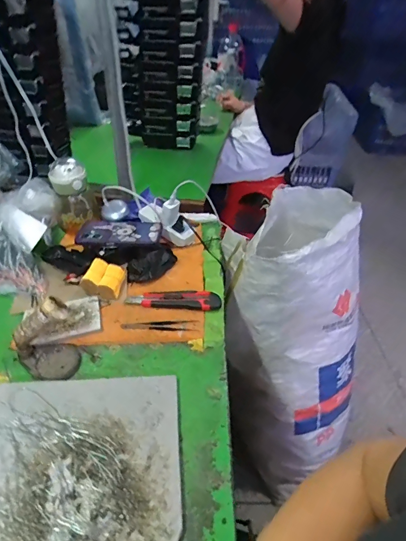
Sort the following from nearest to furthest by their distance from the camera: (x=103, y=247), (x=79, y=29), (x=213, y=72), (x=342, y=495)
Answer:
(x=342, y=495), (x=103, y=247), (x=79, y=29), (x=213, y=72)

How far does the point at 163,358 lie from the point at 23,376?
211 mm

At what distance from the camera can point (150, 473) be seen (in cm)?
40.0

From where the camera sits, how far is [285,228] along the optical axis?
3.229ft

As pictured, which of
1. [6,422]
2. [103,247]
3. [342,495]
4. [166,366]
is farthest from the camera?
[103,247]

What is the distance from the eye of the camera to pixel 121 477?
1.297 ft

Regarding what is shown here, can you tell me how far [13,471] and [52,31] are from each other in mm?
1007

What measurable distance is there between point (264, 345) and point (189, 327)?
0.237m

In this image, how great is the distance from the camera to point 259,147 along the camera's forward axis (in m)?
1.563

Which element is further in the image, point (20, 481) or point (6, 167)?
point (6, 167)

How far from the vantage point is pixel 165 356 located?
1.782 ft

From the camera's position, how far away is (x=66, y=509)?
36.8 cm

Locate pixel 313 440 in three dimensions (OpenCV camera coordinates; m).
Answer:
(0.285, 0.439, 0.904)

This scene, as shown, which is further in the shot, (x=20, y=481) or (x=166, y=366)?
(x=166, y=366)

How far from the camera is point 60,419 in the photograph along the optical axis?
448 mm

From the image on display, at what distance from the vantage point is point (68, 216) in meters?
0.759

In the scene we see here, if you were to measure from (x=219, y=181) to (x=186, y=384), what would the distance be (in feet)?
4.683

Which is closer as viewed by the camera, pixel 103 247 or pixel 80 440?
pixel 80 440

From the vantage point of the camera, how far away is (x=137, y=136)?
1.315 m

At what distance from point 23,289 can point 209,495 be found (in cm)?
47.7

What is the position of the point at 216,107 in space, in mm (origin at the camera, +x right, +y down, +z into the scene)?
(75, -890, 1897)

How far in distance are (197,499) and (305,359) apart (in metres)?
0.448

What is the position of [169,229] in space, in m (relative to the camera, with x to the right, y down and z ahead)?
(-0.072, -0.088, 0.749)
